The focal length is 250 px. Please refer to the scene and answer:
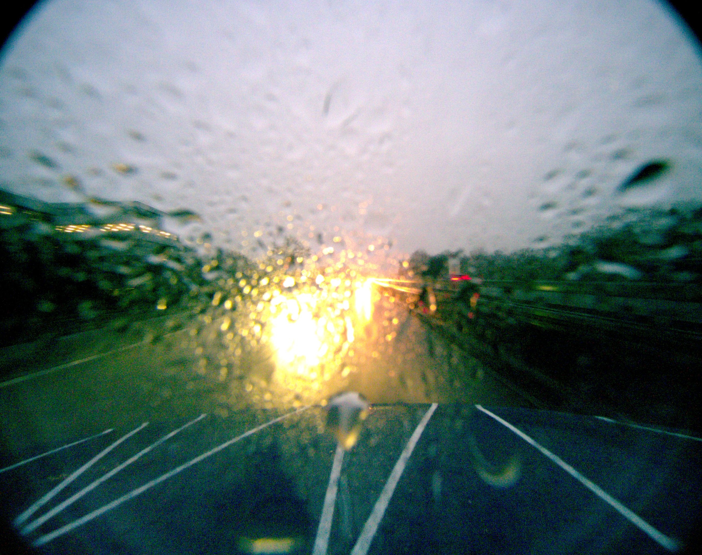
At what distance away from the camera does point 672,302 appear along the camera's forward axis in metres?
2.74

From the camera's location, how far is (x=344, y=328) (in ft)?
26.5

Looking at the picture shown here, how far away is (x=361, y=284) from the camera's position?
37.8m

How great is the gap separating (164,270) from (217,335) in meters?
34.8

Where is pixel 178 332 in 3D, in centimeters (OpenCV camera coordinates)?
(-597, 179, 846)

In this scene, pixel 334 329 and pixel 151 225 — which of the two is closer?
pixel 334 329

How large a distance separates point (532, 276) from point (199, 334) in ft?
141

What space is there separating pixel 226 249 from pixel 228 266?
4039mm

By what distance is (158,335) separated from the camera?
801 centimetres

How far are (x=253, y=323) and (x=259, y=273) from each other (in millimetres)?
67005

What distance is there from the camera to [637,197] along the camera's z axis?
53.1m

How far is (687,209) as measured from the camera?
160ft

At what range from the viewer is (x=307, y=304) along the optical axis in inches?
502

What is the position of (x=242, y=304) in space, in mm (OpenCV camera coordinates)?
(-7916, 1726, 17719)

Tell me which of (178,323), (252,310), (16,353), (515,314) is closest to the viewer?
(515,314)

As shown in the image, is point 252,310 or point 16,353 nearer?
point 16,353

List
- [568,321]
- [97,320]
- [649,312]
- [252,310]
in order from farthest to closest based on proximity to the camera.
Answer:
[97,320], [252,310], [568,321], [649,312]

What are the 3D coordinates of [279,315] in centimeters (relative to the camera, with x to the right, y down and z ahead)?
(-350, 171, 1189)

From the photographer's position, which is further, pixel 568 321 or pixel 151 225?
pixel 151 225

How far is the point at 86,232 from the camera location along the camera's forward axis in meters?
51.3

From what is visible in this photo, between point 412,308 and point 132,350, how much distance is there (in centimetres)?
1044

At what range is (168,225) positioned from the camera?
2391 inches

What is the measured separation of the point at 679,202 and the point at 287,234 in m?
77.6
